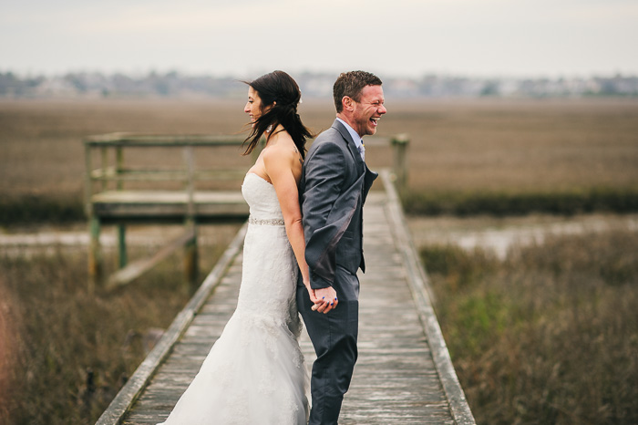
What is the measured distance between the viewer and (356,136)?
5586 millimetres

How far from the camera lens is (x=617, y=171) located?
45031 millimetres

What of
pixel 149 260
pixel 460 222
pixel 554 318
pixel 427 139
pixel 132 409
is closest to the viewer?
pixel 132 409

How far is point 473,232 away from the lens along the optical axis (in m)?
30.0

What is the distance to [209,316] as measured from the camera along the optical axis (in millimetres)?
10508

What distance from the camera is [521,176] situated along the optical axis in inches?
1715

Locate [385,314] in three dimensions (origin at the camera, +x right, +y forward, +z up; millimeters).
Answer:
(573, 10883, -881)

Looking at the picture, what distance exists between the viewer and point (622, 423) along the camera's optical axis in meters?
10.2

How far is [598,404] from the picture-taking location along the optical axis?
10211 mm

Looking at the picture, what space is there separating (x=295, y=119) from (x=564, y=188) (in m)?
33.1

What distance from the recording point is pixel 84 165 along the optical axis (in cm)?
4909

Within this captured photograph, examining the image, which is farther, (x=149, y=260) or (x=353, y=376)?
(x=149, y=260)

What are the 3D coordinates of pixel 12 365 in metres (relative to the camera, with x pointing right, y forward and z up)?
(-2.56, 10.49, -1.28)

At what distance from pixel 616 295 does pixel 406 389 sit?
34.0 feet

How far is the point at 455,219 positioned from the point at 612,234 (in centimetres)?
894

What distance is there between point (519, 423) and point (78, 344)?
5005 mm

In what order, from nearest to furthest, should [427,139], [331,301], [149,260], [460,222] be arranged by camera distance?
[331,301] < [149,260] < [460,222] < [427,139]

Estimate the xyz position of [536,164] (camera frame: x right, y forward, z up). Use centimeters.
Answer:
(894, 5162, 197)

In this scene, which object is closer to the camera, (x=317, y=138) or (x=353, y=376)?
(x=317, y=138)

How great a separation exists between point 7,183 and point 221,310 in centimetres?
2905

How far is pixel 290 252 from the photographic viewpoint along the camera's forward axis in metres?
5.95

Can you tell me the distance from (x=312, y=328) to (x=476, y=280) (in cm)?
1477
